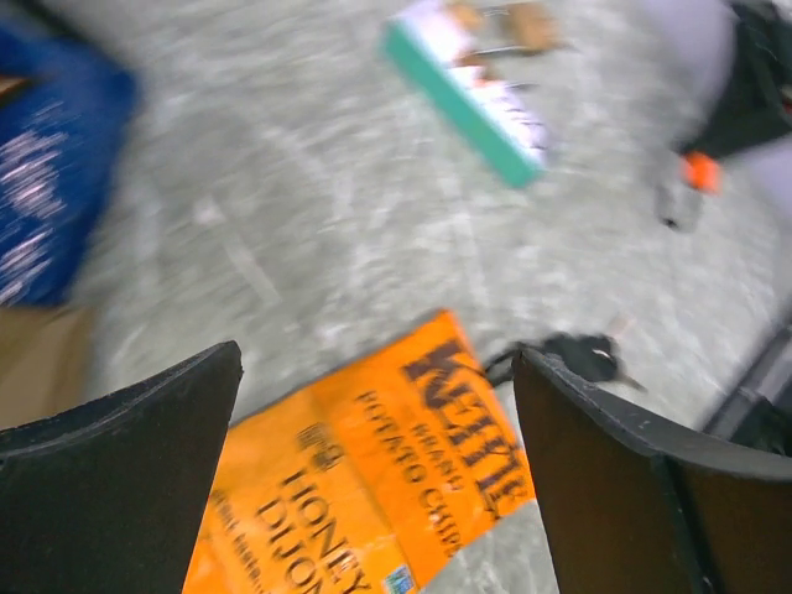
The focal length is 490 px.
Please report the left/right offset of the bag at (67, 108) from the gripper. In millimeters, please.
184 mm left to line up with the bag at (67, 108).
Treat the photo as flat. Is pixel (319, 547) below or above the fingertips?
In the photo, pixel (319, 547) is below the fingertips.
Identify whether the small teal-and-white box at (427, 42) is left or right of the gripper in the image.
From what I can see, right.
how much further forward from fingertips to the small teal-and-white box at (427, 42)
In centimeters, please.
Around 36.2 cm forward.
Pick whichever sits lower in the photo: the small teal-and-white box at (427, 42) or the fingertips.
The fingertips are lower in the photo.
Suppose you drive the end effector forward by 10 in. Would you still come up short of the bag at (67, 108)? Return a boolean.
false
